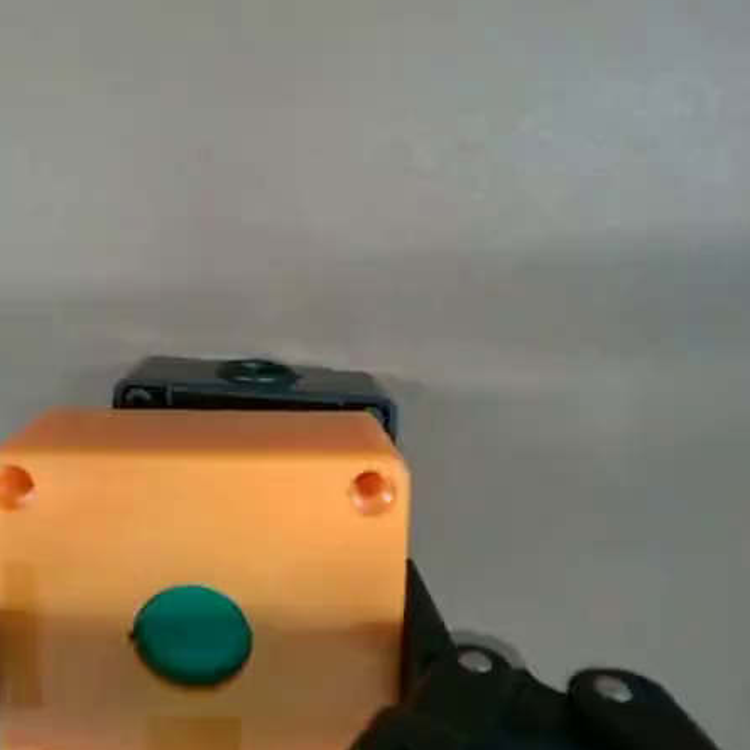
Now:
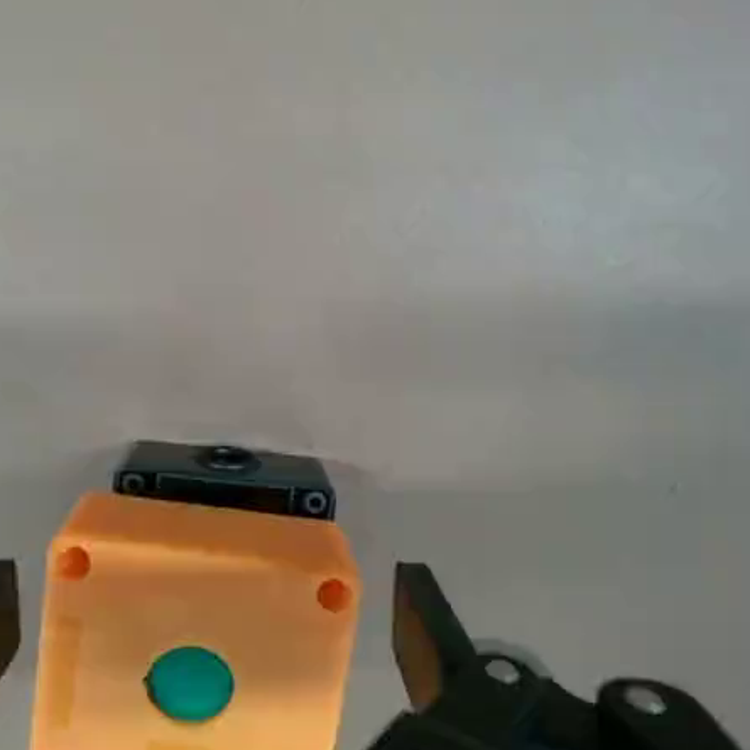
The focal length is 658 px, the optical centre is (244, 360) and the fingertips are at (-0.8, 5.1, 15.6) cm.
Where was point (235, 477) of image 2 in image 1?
[267, 390]
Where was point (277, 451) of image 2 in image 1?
[320, 366]
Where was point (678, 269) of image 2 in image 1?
out of view
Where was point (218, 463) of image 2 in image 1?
[246, 377]
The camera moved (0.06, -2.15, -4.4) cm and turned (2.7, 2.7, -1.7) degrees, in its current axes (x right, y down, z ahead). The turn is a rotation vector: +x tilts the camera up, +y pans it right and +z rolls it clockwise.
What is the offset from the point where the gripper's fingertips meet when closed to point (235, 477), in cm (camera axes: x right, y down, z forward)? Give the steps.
Match in image 1: (267, 390)
Lens distortion: small
Corrected for the turn = (267, 390) rotated by (-2.7, -2.7, 1.7) degrees = (235, 421)
Shift in y = 421 - 477 = -56 px
Pixels from centre = 421 - 360 = 61 px
Depth = (focal length * move down - pixels from centre * move ahead) / shift = (658 * (-2.15) - 61 * (-4.4)) / (-56) = (-1414.7 - (-268.4)) / (-56) = -1146.3 / (-56) = 20.5 cm
Right of the camera = (x - centre x) * depth / focal length = (235 - 244) * 20.5 / 658 = -0.3 cm
Down from the camera = (y - centre y) * depth / focal length = (477 - 360) * 20.5 / 658 = 3.6 cm
Offset = (right, down, depth) - fingertips = (-0.3, 3.6, 20.5) - (-0.8, 5.1, 15.6) = (0.5, -1.5, 4.9) cm
Would the fingertips close on that exact spot? no
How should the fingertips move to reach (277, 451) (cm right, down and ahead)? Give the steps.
Match in image 1: (320, 366)
Lens distortion: small
Corrected for the turn = (320, 366) rotated by (-2.7, -2.7, 1.7) degrees = (288, 399)
Shift in y = 399 - 451 = -52 px
Pixels from centre = 399 - 360 = 39 px
Depth = (focal length * move down - pixels from centre * move ahead) / shift = (658 * (-2.15) - 39 * (-4.4)) / (-52) = (-1414.7 - (-171.6)) / (-52) = -1243.1 / (-52) = 23.9 cm
Right of the camera = (x - centre x) * depth / focal length = (277 - 244) * 23.9 / 658 = 1.2 cm
Down from the camera = (y - centre y) * depth / focal length = (451 - 360) * 23.9 / 658 = 3.3 cm
Offset = (right, down, depth) - fingertips = (1.2, 3.3, 23.9) - (-0.8, 5.1, 15.6) = (2.0, -1.8, 8.3) cm
Would the fingertips close on that exact spot? no
